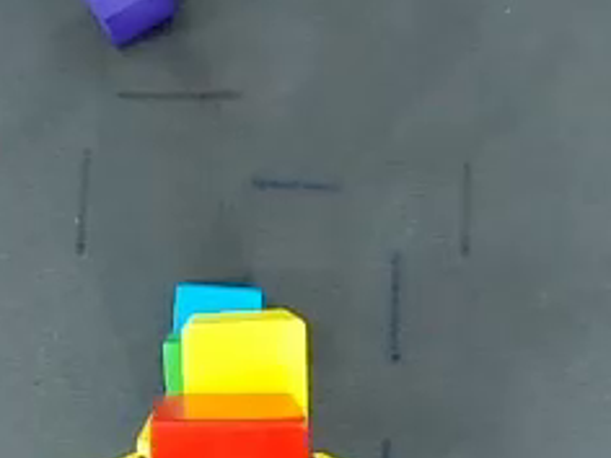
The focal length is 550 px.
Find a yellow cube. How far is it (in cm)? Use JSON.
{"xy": [239, 353], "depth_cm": 13.1}
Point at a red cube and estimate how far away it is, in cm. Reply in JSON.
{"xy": [226, 451], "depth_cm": 9.7}
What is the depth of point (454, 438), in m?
0.22
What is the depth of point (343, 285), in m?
0.22
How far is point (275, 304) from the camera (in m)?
0.22
